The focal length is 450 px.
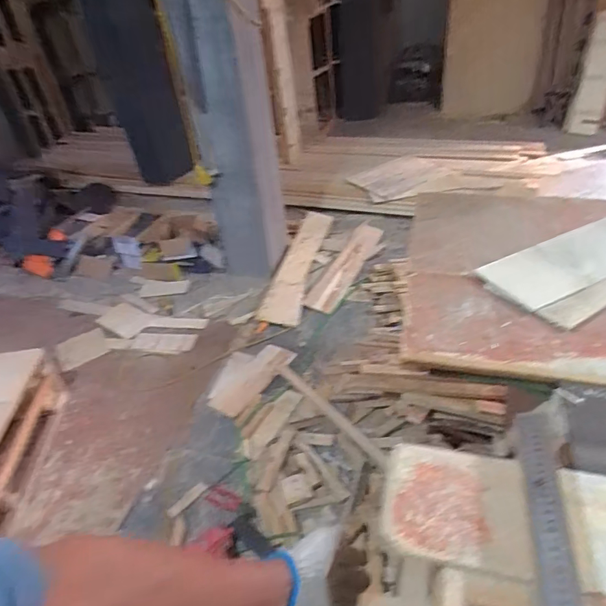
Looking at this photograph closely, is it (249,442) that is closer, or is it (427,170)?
(249,442)

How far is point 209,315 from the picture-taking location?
2.139 m

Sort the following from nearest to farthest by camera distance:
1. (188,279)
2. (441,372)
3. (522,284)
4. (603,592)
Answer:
(603,592) → (441,372) → (522,284) → (188,279)

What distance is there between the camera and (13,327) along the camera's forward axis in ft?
7.711

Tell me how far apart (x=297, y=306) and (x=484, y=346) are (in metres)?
1.343

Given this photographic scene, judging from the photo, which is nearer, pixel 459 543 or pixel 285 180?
pixel 459 543

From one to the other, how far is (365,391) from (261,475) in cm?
47.1

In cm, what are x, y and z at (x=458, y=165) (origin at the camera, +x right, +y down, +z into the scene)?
(88.9, -78.4, 257.3)

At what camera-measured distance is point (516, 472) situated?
565 millimetres

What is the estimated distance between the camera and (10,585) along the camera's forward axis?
10.60 inches

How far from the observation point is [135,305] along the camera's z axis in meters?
2.297

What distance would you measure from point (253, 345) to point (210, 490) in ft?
2.217

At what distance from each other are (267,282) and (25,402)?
1.129 m

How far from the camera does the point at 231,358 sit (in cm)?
188.3

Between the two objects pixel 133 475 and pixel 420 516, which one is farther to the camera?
pixel 133 475

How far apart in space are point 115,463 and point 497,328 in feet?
4.507

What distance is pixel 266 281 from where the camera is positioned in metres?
2.305

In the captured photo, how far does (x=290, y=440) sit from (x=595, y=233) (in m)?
1.107

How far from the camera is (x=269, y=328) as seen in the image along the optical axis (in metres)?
2.024

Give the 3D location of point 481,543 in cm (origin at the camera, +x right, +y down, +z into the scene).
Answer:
(20.7, 27.8, 51.3)

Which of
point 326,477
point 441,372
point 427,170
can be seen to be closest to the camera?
point 441,372

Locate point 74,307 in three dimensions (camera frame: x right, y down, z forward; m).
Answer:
(-1.157, 0.024, 2.344)

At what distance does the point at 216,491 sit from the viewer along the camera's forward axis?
145.9 cm
